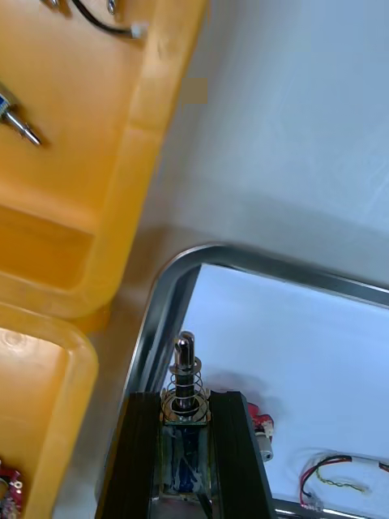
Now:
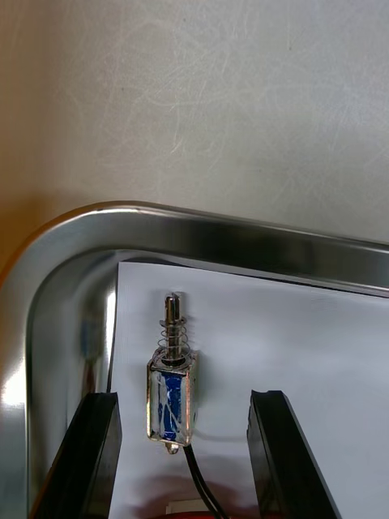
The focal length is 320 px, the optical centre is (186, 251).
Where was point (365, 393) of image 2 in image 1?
[314, 344]
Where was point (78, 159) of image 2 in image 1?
[189, 211]
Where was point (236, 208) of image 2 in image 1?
[263, 243]
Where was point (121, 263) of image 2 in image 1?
[202, 265]
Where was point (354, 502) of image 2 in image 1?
[301, 404]
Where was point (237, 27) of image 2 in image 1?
[277, 162]
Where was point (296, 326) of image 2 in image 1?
[284, 305]
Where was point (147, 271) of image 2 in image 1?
[214, 270]
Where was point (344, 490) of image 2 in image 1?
[296, 397]
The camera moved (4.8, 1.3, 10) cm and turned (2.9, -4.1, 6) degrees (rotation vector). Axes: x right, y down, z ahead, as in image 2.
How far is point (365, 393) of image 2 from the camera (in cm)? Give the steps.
Match in image 1: (314, 344)
Lens distortion: small
With the camera's turn undone = (314, 344) rotated by (-2.9, 4.1, -6) degrees = (354, 349)
Disparity in y = 349 - 393 = -44 px
Pixels from centre = 349 - 251 = 98 px
Depth = (focal length × move down - pixels from centre × move ahead) / disparity = (320 × 1.3 - 98 × 10) / (-44) = (416 - 980) / (-44) = -564 / (-44) = 12.8 cm
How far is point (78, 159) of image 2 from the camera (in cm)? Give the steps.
Match in image 1: (189, 211)
Lens distortion: small
With the camera's turn undone = (189, 211) rotated by (-2.9, 4.1, -6) degrees = (208, 226)
Disparity in x = 208 - 78 = 130 px
Pixels from centre = 208 - 186 = 22 px
Depth = (focal length × move right - pixels from centre × move ahead) / disparity = (320 × 4.8 - 22 × 10) / 130 = (1536 - 220) / 130 = 1316 / 130 = 10.1 cm
